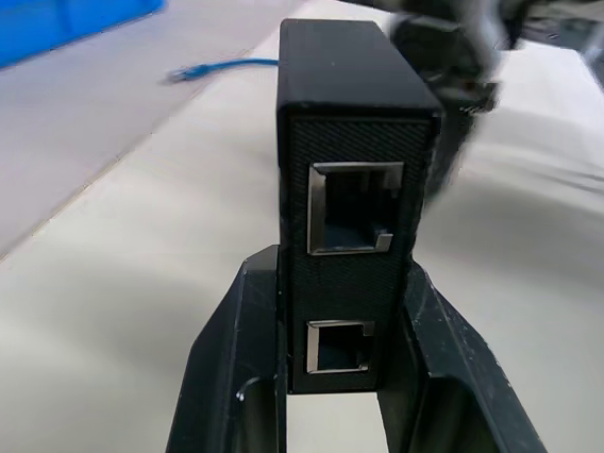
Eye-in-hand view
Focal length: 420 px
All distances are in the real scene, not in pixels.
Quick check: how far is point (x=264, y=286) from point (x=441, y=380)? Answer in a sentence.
The estimated distance from point (x=441, y=380) to point (x=264, y=286) is 0.034 metres.
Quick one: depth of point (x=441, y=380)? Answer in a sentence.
Seen from the camera, point (x=441, y=380) lies at a depth of 0.061 metres.
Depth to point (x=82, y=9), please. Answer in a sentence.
The distance between the camera and point (x=82, y=9) comes out to 0.384 metres.
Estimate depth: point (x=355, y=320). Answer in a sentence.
The distance between the camera and point (x=355, y=320) comes out to 0.071 metres.
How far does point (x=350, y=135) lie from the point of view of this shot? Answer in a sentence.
The distance from the camera to point (x=350, y=135) is 0.059 metres.
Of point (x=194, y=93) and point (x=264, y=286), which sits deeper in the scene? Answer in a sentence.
Of point (x=194, y=93) and point (x=264, y=286), the one farther from the camera is point (x=194, y=93).
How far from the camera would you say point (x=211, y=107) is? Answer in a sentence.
The z-distance from the camera to point (x=211, y=107) is 0.336 metres.
